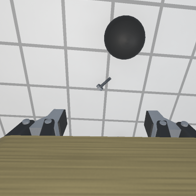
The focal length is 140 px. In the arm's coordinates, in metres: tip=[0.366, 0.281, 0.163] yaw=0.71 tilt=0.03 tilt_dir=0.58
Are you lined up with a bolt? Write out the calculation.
Bolt: at (103, 84)
Going straight down, the gripper lands at: (104, 79)
Offset right in the image ~ -0.002 m
Offset up in the image ~ -0.004 m
Image right, in the arm's axes = (cos(yaw), sin(yaw)) = (cos(0.71), sin(0.71)) = (0.758, 0.652)
Image up, in the arm's axes = (-sin(yaw), cos(yaw)) = (-0.652, 0.758)
Move = offset right * image right + offset up * image up = -0.002 * (0.758, 0.652) + (-0.004) * (-0.652, 0.758) = (0.001, -0.004) m
Target = tip + move = (0.366, 0.281) + (0.001, -0.004) = (0.367, 0.277) m
Distance to move = sqrt(0.001**2 + (-0.004)**2) = 0.004 m
Lined up (within 0.02 m)? 0.004 < 0.02, so yes
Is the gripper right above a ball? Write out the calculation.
Ball: at (124, 37)
Going straight down, the gripper lands at: (104, 79)
Offset right in the image ~ 0.017 m
Offset up in the image ~ 0.058 m
Image right, in the arm's axes = (cos(yaw), sin(yaw)) = (cos(0.71), sin(0.71)) = (0.758, 0.652)
Image up, in the arm's axes = (-sin(yaw), cos(yaw)) = (-0.652, 0.758)
Move = offset right * image right + offset up * image up = 0.017 * (0.758, 0.652) + 0.058 * (-0.652, 0.758) = (-0.025, 0.055) m
Target = tip + move = (0.366, 0.281) + (-0.025, 0.055) = (0.341, 0.336) m
Distance to move = sqrt((-0.025)**2 + 0.055**2) = 0.060 m
Lined up (within 0.02 m)? 0.060 >= 0.02, so no
